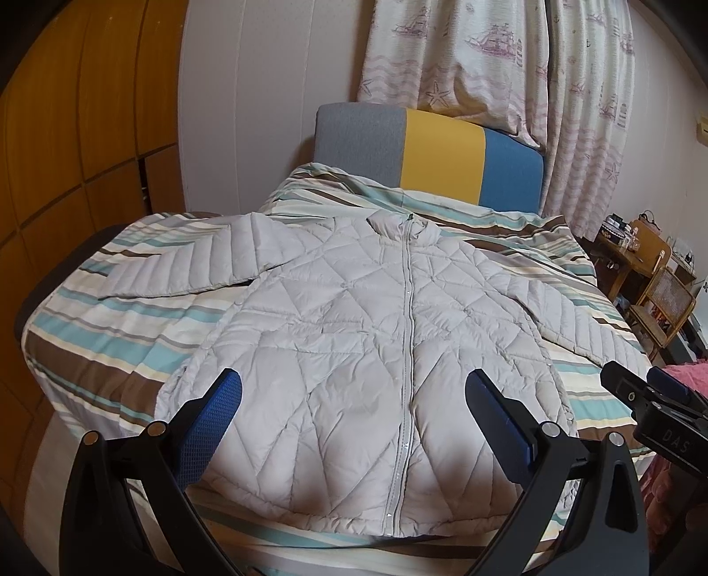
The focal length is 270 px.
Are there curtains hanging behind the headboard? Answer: Yes, there are.
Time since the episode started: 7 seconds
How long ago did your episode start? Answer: The episode started 7 seconds ago.
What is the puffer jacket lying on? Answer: The puffer jacket is lying on a bed with striped bedding.
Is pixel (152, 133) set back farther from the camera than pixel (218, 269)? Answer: yes
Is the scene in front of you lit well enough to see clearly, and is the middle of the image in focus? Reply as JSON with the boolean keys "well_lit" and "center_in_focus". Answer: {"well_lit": true, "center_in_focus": true}
